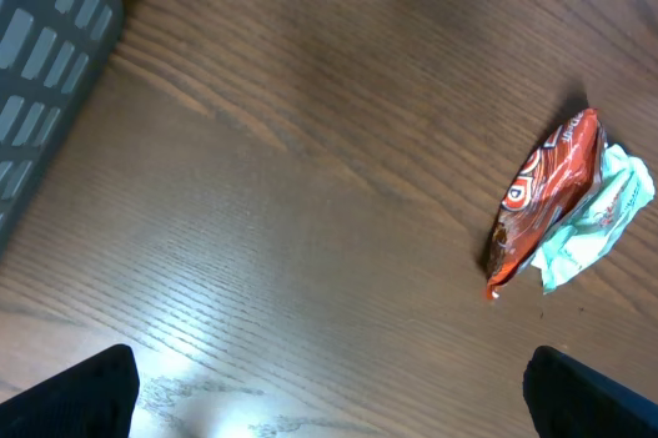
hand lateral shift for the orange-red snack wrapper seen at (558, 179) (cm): right 17.6
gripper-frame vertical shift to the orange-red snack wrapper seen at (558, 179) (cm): down 3.2
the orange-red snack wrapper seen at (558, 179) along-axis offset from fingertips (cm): 22.5
